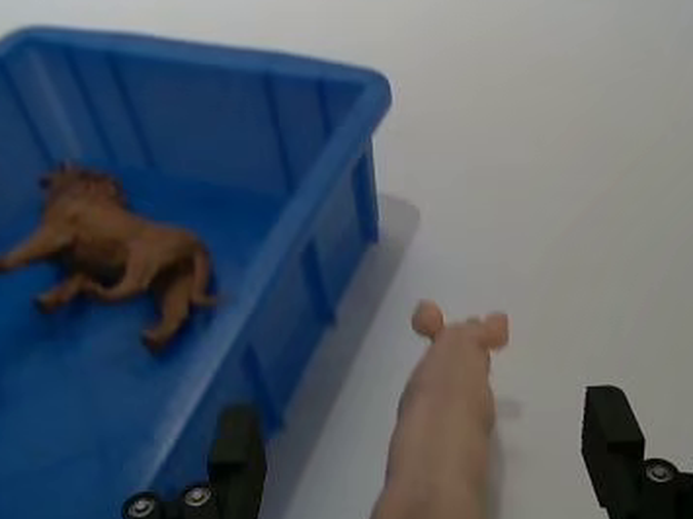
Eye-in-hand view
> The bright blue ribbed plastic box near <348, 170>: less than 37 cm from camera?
yes
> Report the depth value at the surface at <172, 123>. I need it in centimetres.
~34.4 cm
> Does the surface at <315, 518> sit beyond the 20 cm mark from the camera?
yes
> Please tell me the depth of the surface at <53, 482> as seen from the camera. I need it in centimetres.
~26.9 cm
